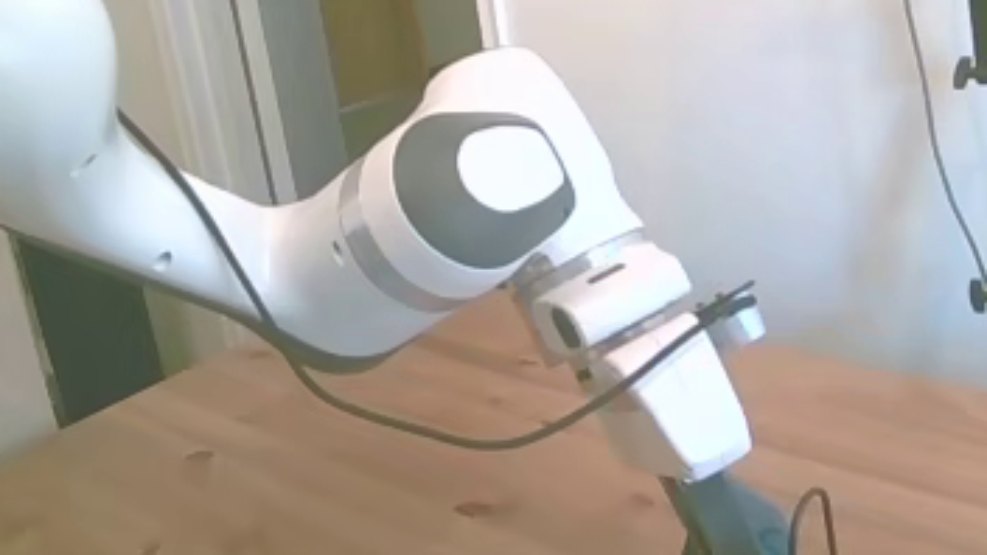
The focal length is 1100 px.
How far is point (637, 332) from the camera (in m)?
0.542
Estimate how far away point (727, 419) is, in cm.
52.0
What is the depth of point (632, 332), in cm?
54.4
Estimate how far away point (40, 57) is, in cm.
41.3
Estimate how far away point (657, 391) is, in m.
0.523
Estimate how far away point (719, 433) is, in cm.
51.8
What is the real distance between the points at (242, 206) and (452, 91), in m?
0.128
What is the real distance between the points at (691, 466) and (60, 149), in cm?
31.1
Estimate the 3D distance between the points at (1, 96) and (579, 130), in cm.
30.3
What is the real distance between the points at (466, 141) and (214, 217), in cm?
14.2
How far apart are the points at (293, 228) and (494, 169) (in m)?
0.126
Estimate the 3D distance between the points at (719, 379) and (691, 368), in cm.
1.4
